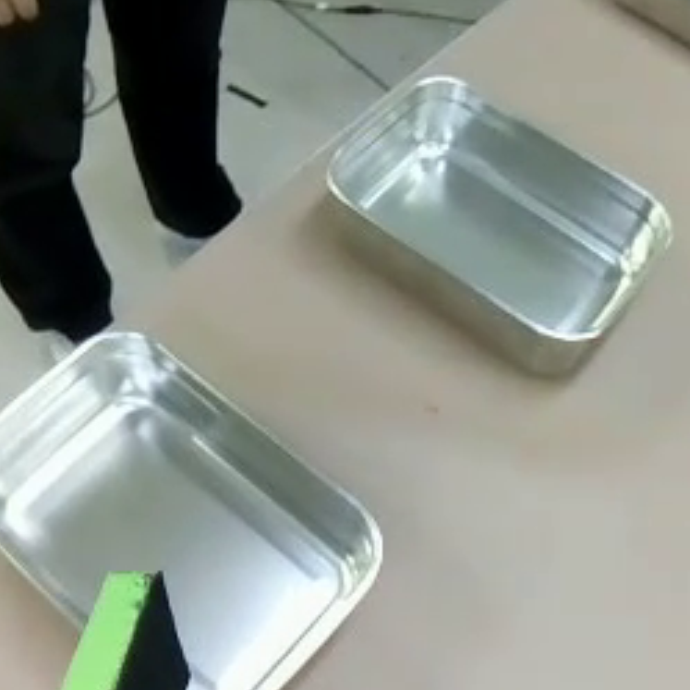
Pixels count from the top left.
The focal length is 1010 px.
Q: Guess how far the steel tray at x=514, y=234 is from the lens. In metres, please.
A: 0.611 m or so.
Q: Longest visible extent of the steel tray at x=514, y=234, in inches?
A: Somewhere around 7.4 in.
